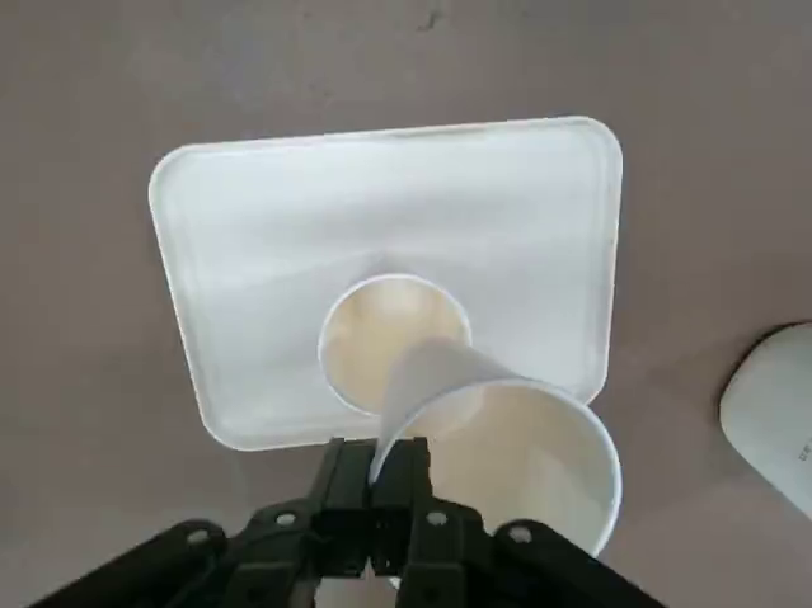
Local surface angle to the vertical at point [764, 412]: 5°
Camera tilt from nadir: 19°
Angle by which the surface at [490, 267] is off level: 0°
